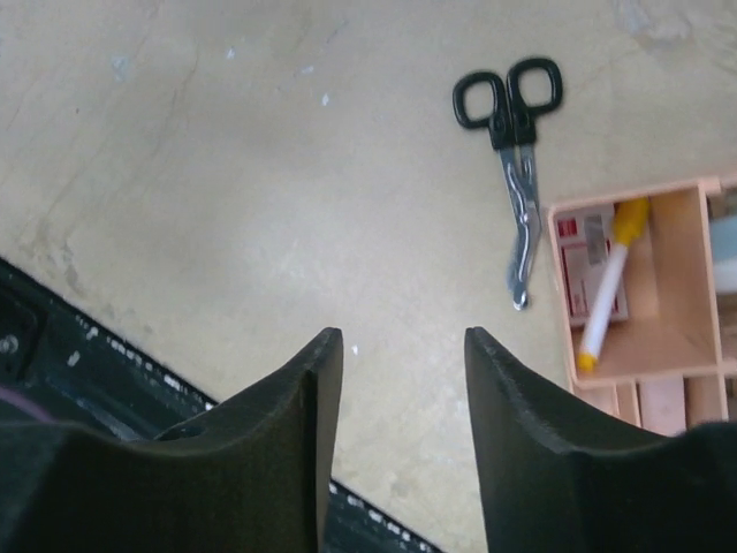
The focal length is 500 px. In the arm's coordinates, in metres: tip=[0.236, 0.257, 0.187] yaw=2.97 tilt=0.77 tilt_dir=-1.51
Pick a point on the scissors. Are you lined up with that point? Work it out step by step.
Scissors: pixel (509, 121)
Going straight down, the gripper lands at: (467, 268)
Error right in the picture ≈ 0.025 m
Error up in the picture ≈ 0.090 m
Picture right, in the arm's axes = (cos(yaw), sin(yaw)) = (cos(2.97), sin(2.97)) = (-0.985, 0.171)
Picture up, in the arm's axes = (-sin(yaw), cos(yaw)) = (-0.171, -0.985)
Move = error right × picture right + error up × picture up = 0.025 × (-0.985, 0.171) + 0.090 × (-0.171, -0.985) = (-0.040, -0.084) m
Target = tip + move = (0.236, 0.257) + (-0.040, -0.084) = (0.196, 0.173) m
Length of the move = √((-0.040)² + (-0.084)²) = 0.093 m
Lined up (within 0.02 m)? 0.093 ≥ 0.02, so no
